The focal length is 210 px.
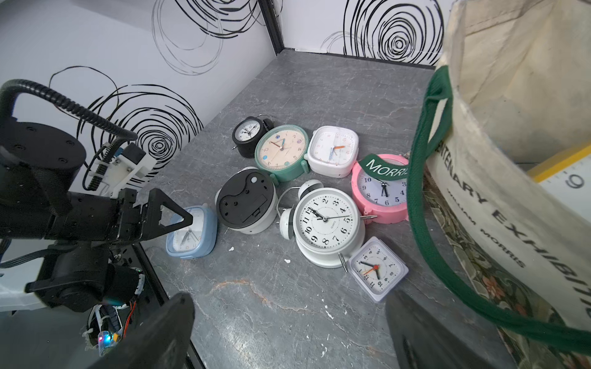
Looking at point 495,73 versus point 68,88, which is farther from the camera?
point 68,88

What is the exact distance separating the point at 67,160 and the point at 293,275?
1.014 ft

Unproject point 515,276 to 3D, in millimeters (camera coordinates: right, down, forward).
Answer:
(217, 83, 197)

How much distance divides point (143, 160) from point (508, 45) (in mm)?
489

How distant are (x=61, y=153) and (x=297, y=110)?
1.480 feet

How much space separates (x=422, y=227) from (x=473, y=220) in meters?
0.047

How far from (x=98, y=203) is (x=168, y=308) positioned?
0.271 meters

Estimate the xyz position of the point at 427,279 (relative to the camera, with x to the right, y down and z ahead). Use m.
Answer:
(0.189, 0.123, 0.282)

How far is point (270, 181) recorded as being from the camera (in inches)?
15.20

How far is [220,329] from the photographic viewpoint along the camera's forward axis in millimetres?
329

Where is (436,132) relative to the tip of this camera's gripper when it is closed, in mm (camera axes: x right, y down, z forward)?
(136, -95, 96)

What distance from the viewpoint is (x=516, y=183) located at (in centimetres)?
11.9

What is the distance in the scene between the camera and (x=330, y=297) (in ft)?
1.003

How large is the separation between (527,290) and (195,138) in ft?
2.312

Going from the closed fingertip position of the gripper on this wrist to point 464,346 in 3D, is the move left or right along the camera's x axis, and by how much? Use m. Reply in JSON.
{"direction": "right", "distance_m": 0.054}

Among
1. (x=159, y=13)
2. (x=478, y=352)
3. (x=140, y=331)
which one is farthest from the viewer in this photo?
(x=159, y=13)

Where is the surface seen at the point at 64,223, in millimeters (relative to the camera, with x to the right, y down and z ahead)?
(-257, 43, 235)

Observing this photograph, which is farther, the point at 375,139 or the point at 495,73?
the point at 375,139

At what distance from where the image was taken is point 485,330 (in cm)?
24.2

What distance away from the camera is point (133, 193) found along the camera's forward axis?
11.11 inches

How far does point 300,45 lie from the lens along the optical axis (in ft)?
2.423

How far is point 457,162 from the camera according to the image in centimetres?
16.9

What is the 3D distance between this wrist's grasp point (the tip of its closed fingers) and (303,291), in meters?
0.251

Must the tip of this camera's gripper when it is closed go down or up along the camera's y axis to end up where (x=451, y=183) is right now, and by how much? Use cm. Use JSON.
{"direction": "up", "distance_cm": 5.1}

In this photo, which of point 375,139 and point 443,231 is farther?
point 375,139

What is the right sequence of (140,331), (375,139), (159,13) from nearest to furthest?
(140,331), (375,139), (159,13)

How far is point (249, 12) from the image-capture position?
67.5 centimetres
